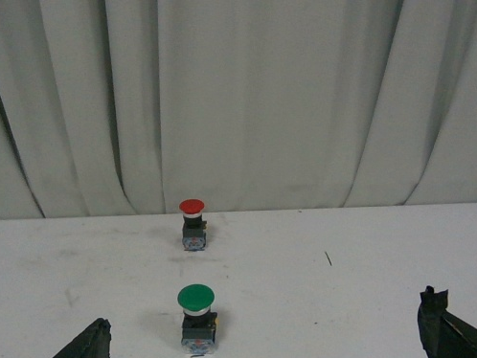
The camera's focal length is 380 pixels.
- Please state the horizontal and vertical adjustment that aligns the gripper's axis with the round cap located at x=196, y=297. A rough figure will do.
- left: 33 mm / down: 187 mm
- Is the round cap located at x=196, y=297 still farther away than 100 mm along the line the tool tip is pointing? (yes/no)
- yes
